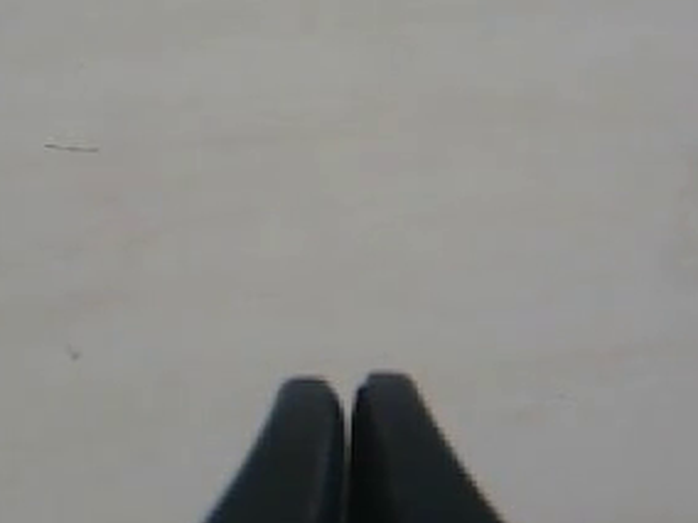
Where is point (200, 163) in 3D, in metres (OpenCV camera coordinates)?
(-0.056, -0.037, 0.458)

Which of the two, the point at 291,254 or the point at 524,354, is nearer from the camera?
the point at 524,354

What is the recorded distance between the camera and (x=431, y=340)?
37.3cm

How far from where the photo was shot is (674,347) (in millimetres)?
359

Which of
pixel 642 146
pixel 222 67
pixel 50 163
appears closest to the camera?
pixel 642 146

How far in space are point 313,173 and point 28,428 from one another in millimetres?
140

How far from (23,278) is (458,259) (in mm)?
149

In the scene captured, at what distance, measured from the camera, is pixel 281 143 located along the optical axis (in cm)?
46.2

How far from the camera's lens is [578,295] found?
380 mm

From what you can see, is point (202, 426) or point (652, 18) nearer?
point (202, 426)

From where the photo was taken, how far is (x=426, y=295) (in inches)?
15.27

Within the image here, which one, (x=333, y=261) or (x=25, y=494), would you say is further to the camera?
(x=333, y=261)

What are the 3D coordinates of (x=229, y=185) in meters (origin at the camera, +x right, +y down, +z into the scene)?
(-0.044, -0.028, 0.445)

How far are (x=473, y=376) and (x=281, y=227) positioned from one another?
9.9cm

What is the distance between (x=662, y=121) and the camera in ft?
1.46

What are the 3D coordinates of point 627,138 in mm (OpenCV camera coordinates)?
(102, -45, 439)

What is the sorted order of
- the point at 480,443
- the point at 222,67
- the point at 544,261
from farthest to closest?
1. the point at 222,67
2. the point at 544,261
3. the point at 480,443

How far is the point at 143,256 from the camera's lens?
0.42 metres

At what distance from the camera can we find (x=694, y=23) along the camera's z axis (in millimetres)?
494

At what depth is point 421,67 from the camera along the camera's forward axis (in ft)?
1.61

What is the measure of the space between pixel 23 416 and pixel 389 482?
292 mm

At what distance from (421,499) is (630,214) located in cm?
32.7

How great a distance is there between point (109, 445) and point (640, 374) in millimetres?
154
